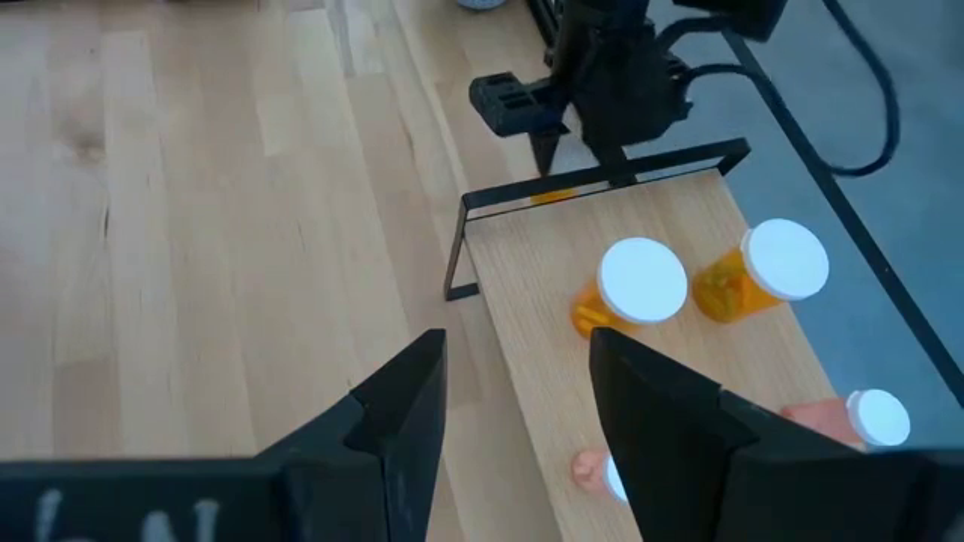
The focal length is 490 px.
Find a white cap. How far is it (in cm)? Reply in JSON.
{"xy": [640, 276], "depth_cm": 24.7}
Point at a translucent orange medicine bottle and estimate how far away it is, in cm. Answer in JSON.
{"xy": [771, 271], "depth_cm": 25.9}
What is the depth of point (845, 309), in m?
1.394
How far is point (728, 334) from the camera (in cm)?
30.9
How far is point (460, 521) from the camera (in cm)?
37.6
